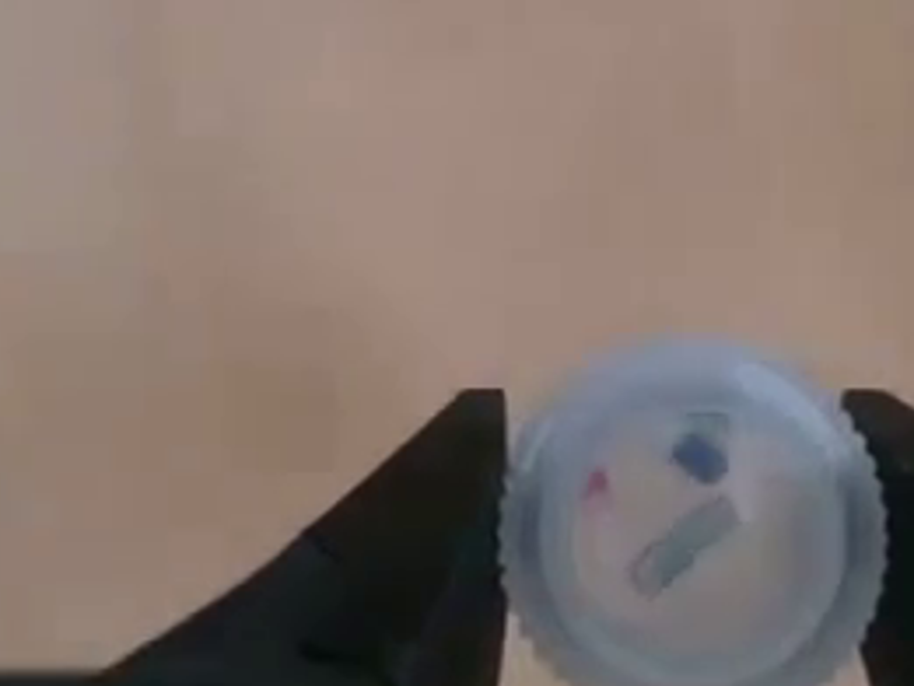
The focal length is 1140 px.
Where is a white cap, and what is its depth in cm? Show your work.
Pixel: (688, 523)
Edge pixels: (502, 537), (884, 537)
Size in pixels = 884 − 502 = 382 px
True size ≈ 3.0 cm
Depth = focal length × true size ÷ size in pixels = 1140 × 3.0 ÷ 382 = 9.0 cm
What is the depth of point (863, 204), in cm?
25.8
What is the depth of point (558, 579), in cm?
8.8
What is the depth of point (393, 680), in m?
0.06
